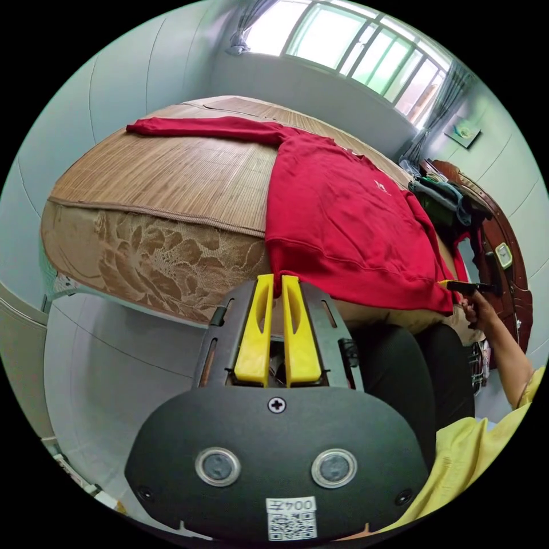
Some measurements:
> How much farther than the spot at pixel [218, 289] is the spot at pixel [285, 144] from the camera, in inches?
Something like 5.0 inches.
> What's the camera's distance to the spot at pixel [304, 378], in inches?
2.4 inches.
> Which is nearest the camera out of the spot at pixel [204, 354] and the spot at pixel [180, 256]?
I'd say the spot at pixel [204, 354].
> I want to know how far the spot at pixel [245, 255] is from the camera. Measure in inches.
Looks like 7.6 inches.
